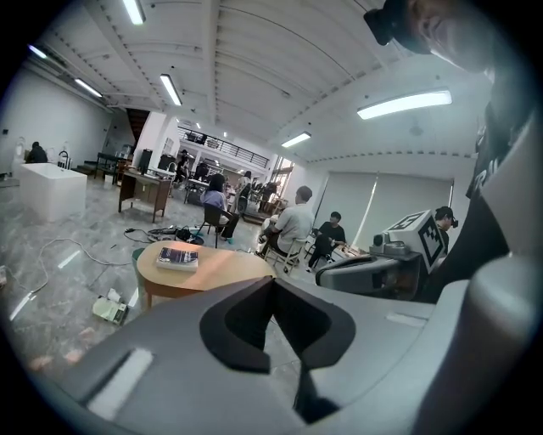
viewer distance to the table near <199, 267> (m)	0.78
depth reading for the point at <219, 105> (m)	2.59
the point at <306, 110> depth value (m)	2.05
depth at the point at <221, 238> (m)	2.32
depth at the point at <349, 201> (m)	3.26
